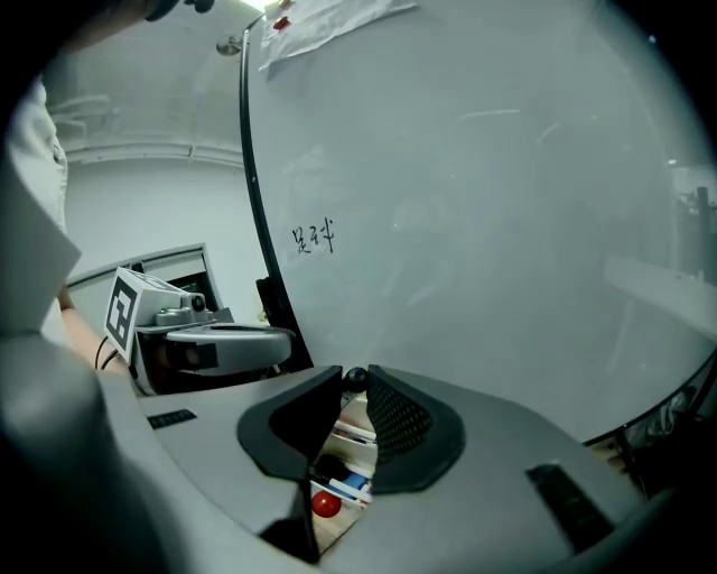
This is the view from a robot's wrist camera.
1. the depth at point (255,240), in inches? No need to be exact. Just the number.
84
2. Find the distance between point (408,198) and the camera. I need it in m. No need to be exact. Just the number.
0.11
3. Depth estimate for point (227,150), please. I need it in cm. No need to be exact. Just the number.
146
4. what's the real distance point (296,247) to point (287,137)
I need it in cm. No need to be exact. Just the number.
12
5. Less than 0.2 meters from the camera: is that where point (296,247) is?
yes
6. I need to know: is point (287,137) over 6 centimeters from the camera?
yes
